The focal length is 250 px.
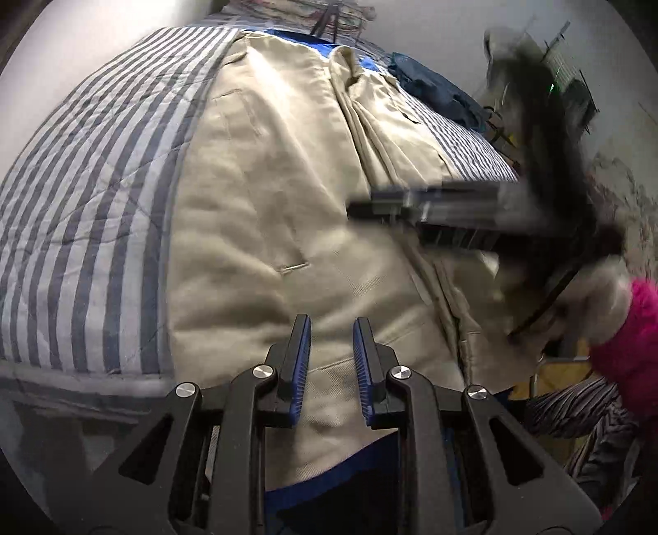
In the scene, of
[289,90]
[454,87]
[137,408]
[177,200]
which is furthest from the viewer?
[454,87]

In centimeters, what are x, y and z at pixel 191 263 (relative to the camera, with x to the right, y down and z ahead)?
(-7.4, 0.1, 12.3)

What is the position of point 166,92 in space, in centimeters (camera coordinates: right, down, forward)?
(-21.1, -22.0, 22.4)

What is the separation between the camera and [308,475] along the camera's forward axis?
9.4cm

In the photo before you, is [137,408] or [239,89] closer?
[137,408]

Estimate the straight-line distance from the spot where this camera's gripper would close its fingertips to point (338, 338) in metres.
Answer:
0.008

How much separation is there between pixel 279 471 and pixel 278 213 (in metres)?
0.144

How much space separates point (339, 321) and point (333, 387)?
0.118 feet

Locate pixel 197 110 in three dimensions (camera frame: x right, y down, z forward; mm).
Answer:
(-148, -171, 223)

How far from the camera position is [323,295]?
140 mm

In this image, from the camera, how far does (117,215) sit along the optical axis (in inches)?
5.55

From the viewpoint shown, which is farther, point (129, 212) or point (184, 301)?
point (129, 212)

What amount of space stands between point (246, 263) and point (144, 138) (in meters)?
0.192

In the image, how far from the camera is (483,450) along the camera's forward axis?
4.2 cm

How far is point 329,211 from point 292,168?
0.041m

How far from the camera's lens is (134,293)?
0.126 meters

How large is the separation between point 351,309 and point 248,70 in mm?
265

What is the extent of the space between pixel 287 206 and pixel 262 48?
27.8cm

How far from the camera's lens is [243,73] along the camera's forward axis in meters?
0.208

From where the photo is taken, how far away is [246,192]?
0.491 ft

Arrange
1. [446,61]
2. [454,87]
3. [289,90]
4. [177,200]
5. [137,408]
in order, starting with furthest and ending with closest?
[446,61], [454,87], [289,90], [177,200], [137,408]

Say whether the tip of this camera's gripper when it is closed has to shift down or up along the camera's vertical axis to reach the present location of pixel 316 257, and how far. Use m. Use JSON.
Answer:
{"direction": "up", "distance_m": 0.038}

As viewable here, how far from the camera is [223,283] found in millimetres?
124

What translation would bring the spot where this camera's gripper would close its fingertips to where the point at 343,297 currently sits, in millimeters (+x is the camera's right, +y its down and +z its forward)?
(9, -15, 11)

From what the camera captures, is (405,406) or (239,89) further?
(239,89)

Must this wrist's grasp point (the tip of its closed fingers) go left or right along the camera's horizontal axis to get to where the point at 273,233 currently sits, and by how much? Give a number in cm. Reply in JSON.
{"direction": "left", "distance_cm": 3.2}

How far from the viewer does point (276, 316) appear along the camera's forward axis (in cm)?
12.7
